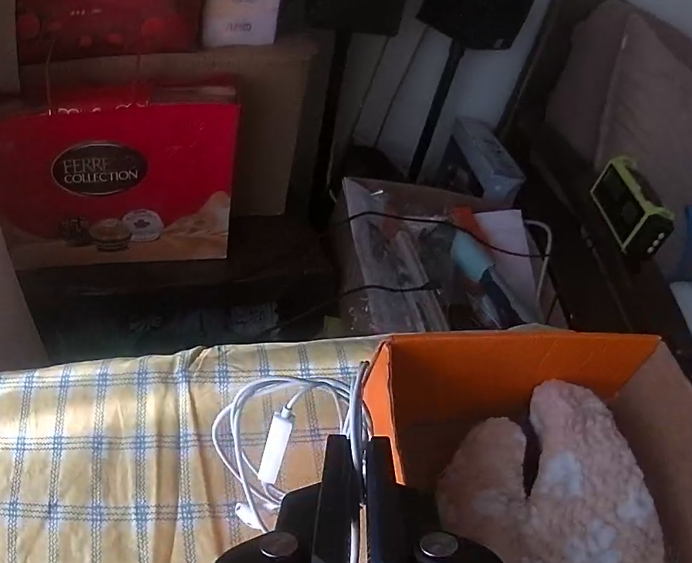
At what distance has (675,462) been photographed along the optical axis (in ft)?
0.959

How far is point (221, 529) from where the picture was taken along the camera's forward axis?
0.247 m

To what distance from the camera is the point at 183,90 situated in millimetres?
482

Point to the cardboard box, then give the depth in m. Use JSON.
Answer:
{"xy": [514, 358], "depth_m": 0.286}

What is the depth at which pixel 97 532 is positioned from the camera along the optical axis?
0.224 m

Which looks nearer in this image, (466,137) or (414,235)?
(414,235)

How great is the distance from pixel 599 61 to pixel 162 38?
0.803 meters

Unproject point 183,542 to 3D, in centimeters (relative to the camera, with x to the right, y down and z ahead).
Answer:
(-9.6, 14.9, 23.5)

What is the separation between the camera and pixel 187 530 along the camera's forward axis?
240 mm

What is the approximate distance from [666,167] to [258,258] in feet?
2.630

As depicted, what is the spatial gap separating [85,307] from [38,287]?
0.075 metres

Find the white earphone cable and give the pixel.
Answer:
(275, 443)

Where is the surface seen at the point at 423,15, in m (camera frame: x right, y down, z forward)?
(0.137, -0.487, 0.763)

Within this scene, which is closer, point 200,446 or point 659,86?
point 200,446

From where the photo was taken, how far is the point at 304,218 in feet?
2.427

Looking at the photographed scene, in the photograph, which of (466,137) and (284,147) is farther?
(466,137)

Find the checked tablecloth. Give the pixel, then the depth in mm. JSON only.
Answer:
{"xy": [52, 474], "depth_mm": 240}

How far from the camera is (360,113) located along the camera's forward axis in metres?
0.976

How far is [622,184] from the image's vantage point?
611mm

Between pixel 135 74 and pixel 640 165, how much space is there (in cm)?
85.7
